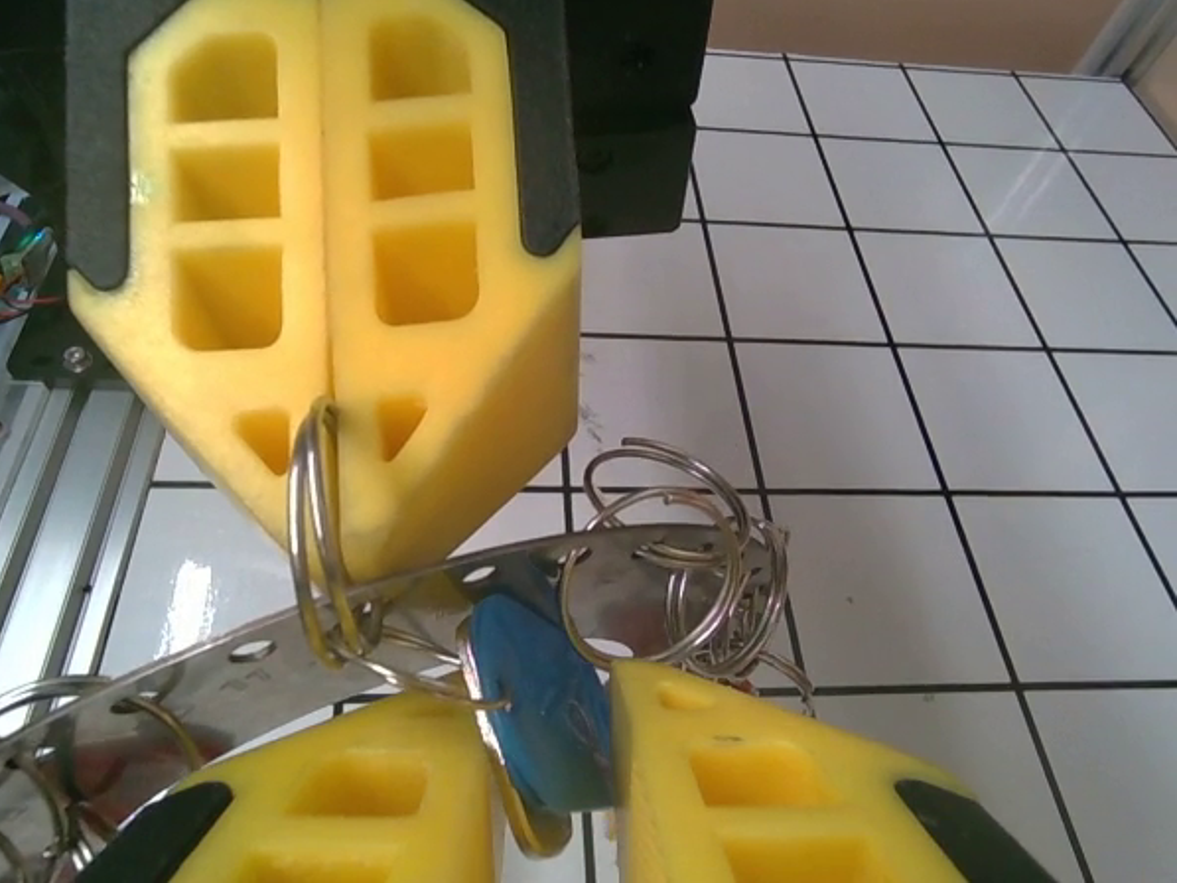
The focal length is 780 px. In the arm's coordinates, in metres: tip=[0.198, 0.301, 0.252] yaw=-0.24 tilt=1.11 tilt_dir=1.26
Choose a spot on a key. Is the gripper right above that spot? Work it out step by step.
Key: at (537, 696)
Spot straight below the gripper: (562, 705)
Gap right in the picture: about -0.004 m
Gap up in the picture: about -0.001 m
Picture right, in the arm's axes = (cos(yaw), sin(yaw)) = (cos(-0.24), sin(-0.24)) = (0.971, -0.238)
Picture up, in the arm's axes = (-sin(yaw), cos(yaw)) = (0.238, 0.971)
Move = gap right * picture right + gap up * picture up = -0.004 * (0.971, -0.238) + (-0.001) * (0.238, 0.971) = (-0.004, 0.000) m
Goal = tip + move = (0.198, 0.301) + (-0.004, 0.000) = (0.194, 0.301) m
Length of the move = sqrt((-0.004)^2 + 0.000^2) = 0.004 m
Lined up (within 0.02 m)? 0.004 < 0.02, so yes
